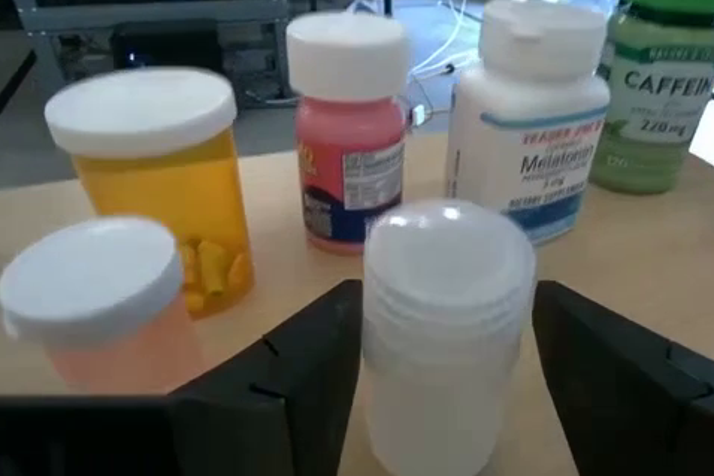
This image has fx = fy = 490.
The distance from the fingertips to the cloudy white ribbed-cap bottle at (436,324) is 1.2cm.
